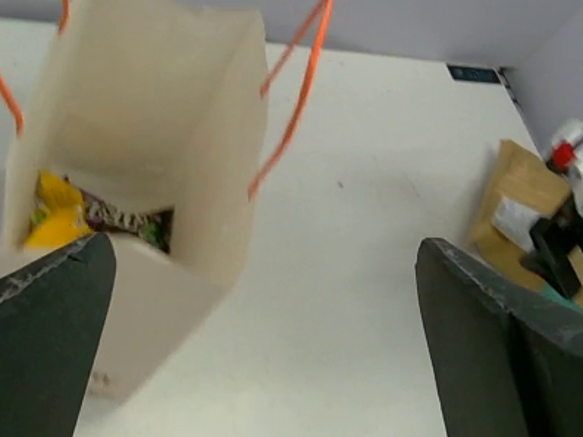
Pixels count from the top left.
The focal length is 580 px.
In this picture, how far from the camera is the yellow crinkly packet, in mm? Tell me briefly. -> Maybe 471 millimetres.
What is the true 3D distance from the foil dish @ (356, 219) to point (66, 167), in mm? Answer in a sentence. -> I don't see a foil dish.
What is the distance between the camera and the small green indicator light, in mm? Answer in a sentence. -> No small green indicator light in view, so I can't say.
